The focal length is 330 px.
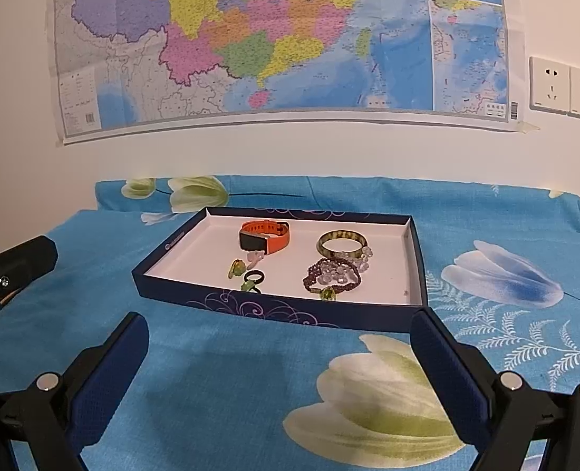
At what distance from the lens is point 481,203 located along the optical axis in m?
0.457

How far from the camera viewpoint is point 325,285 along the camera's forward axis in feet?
1.106

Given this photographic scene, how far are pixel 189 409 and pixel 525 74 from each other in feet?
2.029

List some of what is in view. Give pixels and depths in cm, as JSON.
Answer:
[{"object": "bright blue floral tablecloth", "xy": [222, 412], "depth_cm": 20.6}, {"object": "box", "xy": [276, 308], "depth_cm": 28.6}]

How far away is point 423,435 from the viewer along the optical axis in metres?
0.175

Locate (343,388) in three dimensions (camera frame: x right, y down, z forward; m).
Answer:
(0.041, 0.115, 0.222)

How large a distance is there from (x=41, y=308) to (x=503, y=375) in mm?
430

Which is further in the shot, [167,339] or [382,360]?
[167,339]

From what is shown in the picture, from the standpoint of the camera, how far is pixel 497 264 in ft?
1.105

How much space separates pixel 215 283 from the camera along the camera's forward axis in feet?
1.154

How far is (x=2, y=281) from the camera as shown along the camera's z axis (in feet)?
0.314

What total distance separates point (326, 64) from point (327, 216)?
0.778 feet

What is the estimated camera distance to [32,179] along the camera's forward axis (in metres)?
0.693

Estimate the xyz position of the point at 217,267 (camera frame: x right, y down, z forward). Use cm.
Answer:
(-8.6, 3.9, 37.8)

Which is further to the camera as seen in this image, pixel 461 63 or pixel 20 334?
pixel 461 63

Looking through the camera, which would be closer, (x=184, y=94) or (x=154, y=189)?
(x=184, y=94)

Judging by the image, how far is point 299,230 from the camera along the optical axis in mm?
444

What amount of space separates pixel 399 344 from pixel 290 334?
0.315 ft
